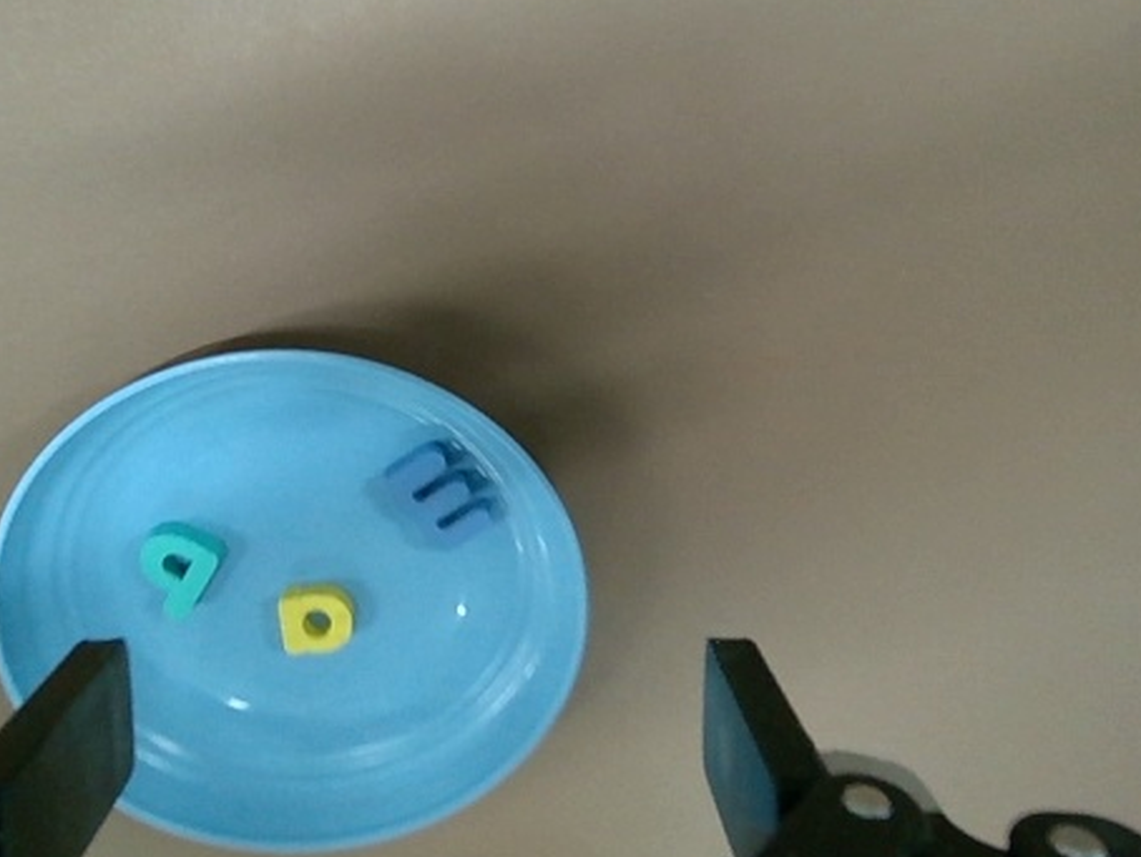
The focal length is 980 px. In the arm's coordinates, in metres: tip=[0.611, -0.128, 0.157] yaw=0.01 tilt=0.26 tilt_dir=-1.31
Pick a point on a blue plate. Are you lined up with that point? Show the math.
Blue plate: at (333, 564)
Where the gripper would land: (415, 311)
Error right in the picture ≈ -0.034 m
Error up in the picture ≈ -0.090 m
Picture right, in the arm's axes = (cos(yaw), sin(yaw)) = (cos(0.01), sin(0.01)) = (1.000, 0.010)
Picture up, in the arm's axes = (-sin(yaw), cos(yaw)) = (-0.010, 1.000)
Move = error right * picture right + error up * picture up = -0.034 * (1.000, 0.010) + (-0.090) * (-0.010, 1.000) = (-0.033, -0.090) m
New position = tip + move = (0.611, -0.128) + (-0.033, -0.090) = (0.578, -0.218) m
Distance to move = sqrt((-0.033)^2 + (-0.090)^2) = 0.096 m
Lined up (within 0.02 m)? 0.096 >= 0.02, so no
